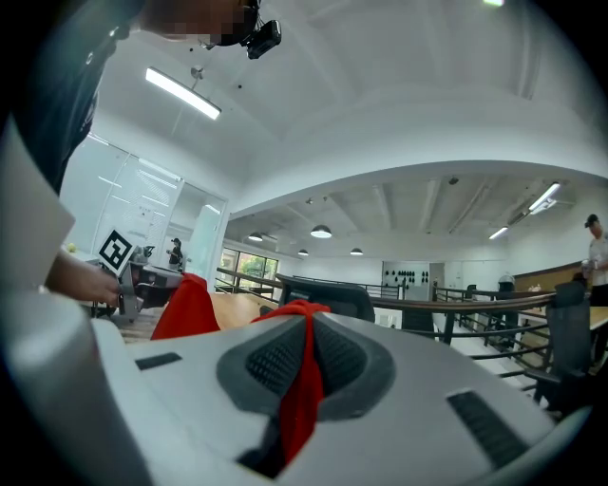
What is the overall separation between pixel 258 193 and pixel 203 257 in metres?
1.685

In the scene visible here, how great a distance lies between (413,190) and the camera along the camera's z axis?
3553 millimetres

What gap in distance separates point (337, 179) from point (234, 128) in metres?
2.610

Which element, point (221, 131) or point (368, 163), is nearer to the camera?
point (368, 163)

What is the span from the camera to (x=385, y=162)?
1.243m

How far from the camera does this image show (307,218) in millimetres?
6073

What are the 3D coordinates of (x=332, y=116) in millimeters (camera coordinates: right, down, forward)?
(394, -2135, 1961)

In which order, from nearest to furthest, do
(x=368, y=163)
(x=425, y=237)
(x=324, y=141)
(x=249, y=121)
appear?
(x=368, y=163)
(x=324, y=141)
(x=249, y=121)
(x=425, y=237)

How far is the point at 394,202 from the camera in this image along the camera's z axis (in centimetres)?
438.2

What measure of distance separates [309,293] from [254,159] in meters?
3.805

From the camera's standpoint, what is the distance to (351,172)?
1.440m

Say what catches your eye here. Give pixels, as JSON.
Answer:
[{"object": "red cloth", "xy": [302, 380]}]

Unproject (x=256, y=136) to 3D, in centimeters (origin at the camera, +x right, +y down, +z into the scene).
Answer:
(-111.9, -223.8, 253.3)

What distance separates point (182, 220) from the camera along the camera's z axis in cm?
218.5

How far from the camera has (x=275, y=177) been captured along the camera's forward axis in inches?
90.77

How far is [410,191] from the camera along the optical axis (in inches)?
143.10

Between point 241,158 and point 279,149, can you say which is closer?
point 279,149

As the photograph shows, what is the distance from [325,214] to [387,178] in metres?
4.424
